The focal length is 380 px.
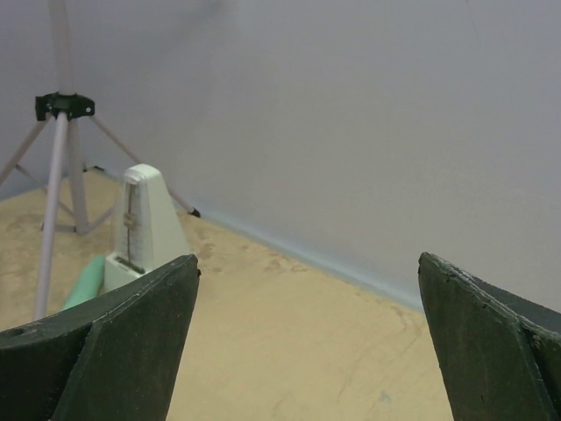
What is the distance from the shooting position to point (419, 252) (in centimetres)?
59.1

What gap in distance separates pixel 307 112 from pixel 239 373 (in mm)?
387

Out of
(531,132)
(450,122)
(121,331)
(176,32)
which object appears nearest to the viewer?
(121,331)

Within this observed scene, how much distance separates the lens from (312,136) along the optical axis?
60.8cm

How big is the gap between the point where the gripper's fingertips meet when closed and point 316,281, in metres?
0.506

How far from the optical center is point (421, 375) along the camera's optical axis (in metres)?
0.497

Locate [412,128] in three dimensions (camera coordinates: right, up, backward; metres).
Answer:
(0.185, 0.115, -0.522)

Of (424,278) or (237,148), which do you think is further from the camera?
(237,148)

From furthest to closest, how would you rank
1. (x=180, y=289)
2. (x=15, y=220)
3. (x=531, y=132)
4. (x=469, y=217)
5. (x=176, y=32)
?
1. (x=15, y=220)
2. (x=176, y=32)
3. (x=469, y=217)
4. (x=531, y=132)
5. (x=180, y=289)

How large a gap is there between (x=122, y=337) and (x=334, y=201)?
1.838ft

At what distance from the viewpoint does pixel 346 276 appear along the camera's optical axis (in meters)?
0.661

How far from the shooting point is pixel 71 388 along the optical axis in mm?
73

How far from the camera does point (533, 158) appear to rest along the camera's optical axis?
1.497 feet

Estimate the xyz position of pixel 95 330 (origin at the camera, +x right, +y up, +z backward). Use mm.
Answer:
(-38, -25, -81)

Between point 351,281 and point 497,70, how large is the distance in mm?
387

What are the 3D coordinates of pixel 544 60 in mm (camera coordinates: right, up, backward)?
(303, 172, -412)

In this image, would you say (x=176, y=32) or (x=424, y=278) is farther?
(x=176, y=32)

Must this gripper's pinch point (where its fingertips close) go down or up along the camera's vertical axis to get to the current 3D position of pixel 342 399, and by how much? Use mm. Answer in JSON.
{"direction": "down", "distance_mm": 205}

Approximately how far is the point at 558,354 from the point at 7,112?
93.3 centimetres

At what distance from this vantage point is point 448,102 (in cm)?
48.3

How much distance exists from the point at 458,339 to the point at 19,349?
0.103 m

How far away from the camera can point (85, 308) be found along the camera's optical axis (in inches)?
3.71

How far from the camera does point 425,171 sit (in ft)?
1.755

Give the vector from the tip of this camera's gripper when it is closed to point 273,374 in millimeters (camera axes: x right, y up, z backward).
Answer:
(-19, -181, -337)

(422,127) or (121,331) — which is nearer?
(121,331)

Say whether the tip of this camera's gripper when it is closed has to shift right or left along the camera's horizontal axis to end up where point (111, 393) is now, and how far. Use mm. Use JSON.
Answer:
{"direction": "left", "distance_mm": 48}

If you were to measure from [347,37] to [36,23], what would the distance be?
0.615 metres
